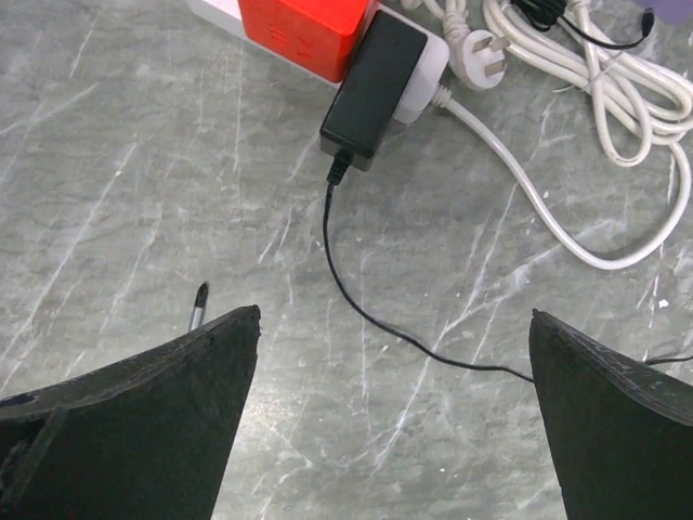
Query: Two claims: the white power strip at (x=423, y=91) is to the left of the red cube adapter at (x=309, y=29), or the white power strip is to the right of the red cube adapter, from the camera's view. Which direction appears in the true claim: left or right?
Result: right
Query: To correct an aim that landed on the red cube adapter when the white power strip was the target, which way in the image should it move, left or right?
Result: right
